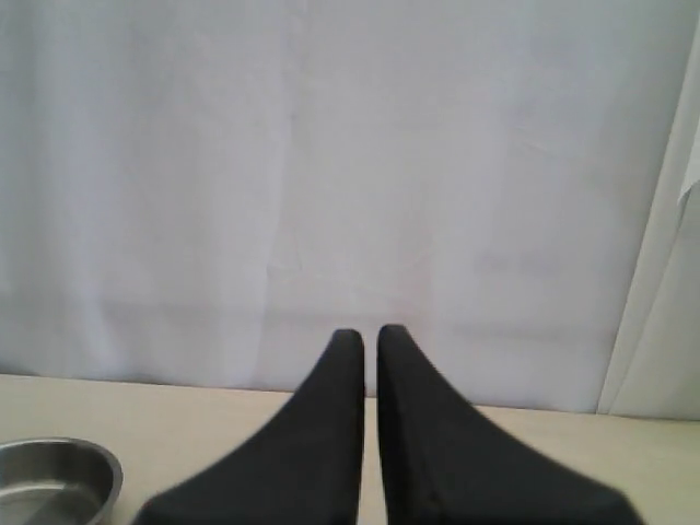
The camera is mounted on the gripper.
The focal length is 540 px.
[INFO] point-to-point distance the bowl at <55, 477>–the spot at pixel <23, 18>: 53.8cm
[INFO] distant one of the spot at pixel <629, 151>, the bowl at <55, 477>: the spot at pixel <629, 151>
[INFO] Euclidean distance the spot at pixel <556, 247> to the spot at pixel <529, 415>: 23.0cm
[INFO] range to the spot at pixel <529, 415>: 73.6cm
